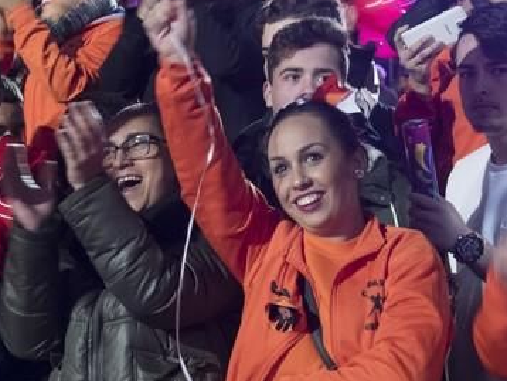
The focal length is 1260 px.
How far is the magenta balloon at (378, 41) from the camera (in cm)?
481.2
